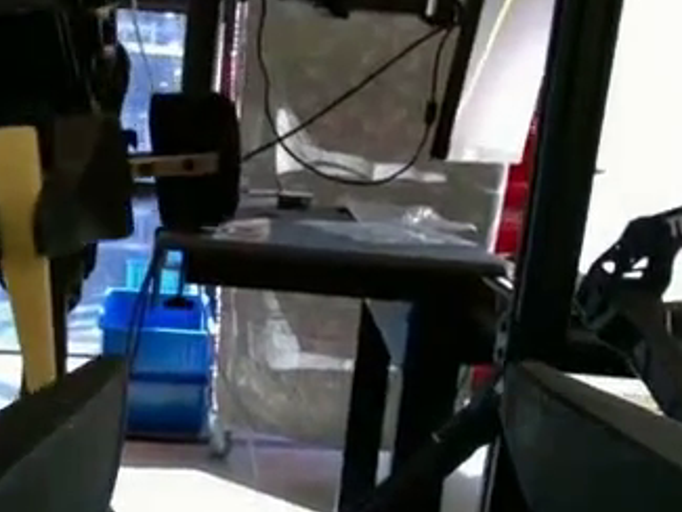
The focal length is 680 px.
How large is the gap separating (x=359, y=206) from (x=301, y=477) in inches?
46.73

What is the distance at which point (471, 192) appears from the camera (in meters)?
2.339

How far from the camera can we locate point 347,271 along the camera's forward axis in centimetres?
86.5

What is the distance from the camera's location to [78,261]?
26.4cm

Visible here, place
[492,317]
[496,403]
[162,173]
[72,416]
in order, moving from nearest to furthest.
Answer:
[72,416] → [162,173] → [496,403] → [492,317]

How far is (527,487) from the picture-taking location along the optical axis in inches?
3.94

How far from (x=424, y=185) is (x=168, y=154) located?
6.595ft

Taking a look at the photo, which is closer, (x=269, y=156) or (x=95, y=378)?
(x=95, y=378)

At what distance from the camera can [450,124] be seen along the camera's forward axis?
65.8 cm

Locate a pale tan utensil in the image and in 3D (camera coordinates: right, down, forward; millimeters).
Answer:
(17,250), at (-118, -2, 236)

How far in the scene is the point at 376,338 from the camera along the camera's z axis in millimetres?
1340

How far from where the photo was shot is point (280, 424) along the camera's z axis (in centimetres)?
226.7

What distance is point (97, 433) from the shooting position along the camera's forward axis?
0.085 meters

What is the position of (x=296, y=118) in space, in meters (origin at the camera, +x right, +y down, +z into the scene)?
(-0.145, -0.436, 2.173)

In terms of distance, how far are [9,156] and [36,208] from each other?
27mm

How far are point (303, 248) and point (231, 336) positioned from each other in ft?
4.632

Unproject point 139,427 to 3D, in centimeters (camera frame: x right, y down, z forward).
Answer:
(-72.8, 61.8, 237.0)

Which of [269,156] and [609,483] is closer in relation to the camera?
[609,483]
